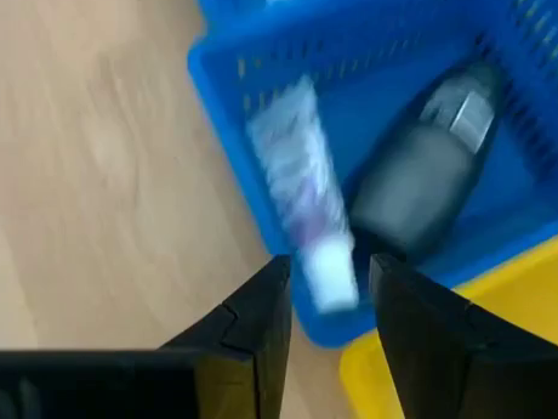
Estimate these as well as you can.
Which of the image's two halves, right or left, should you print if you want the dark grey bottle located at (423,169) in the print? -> right
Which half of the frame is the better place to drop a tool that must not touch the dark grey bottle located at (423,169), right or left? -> left
